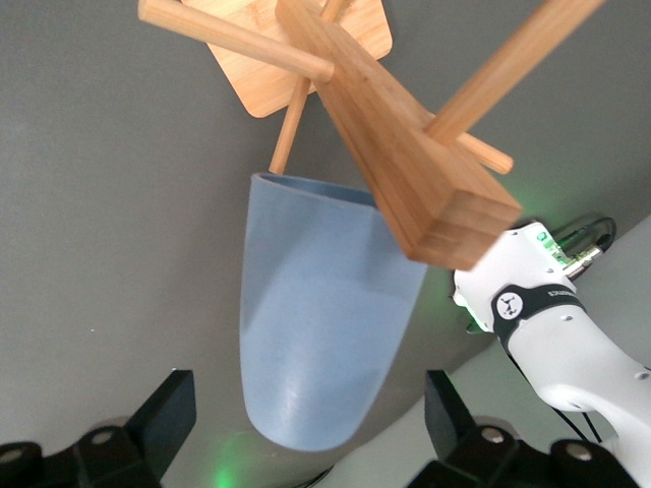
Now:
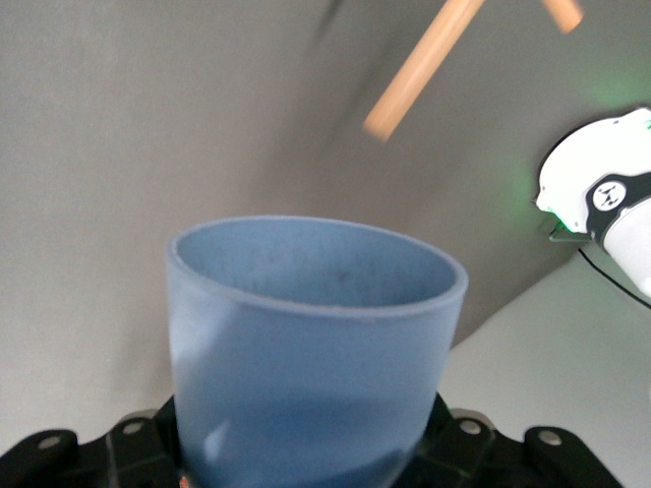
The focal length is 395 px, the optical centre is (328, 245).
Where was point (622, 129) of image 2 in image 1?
[519, 241]
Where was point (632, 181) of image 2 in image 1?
[527, 293]
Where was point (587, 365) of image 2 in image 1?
hidden
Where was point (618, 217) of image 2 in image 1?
[517, 326]
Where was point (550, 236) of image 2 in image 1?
[467, 329]
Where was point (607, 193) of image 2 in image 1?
[508, 303]
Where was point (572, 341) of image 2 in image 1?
hidden
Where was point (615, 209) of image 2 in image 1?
[515, 320]
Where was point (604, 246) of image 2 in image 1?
[508, 350]
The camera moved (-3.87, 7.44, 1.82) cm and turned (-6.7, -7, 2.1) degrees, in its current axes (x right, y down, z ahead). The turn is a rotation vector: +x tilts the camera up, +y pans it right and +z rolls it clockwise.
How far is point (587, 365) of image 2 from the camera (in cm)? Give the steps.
Match in image 1: hidden, so can't triangulate
Estimated depth ≈ 73.5 cm
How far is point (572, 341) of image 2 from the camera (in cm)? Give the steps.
Match in image 1: hidden, so can't triangulate
Estimated depth ≈ 76.2 cm
